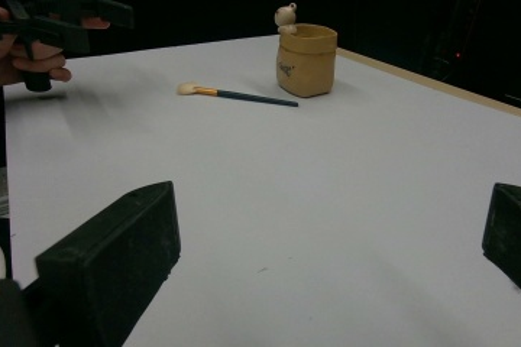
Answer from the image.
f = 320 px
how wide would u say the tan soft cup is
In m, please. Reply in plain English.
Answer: A grasp on the tan soft cup requires a jaw opening of about 0.076 metres.
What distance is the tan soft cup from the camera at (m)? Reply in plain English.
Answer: The tan soft cup sits 0.378 metres from the camera.
